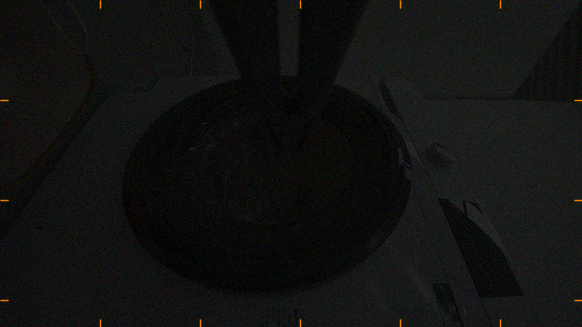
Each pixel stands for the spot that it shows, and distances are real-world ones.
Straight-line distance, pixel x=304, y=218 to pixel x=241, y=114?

Somewhere around 11.2 inches.

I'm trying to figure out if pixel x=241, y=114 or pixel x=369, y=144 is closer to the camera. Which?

Pixel x=369, y=144 is closer to the camera.

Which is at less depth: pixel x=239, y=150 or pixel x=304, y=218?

Pixel x=304, y=218 is the nearer one.

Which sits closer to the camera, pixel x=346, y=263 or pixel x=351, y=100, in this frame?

Pixel x=346, y=263.

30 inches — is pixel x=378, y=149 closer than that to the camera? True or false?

true

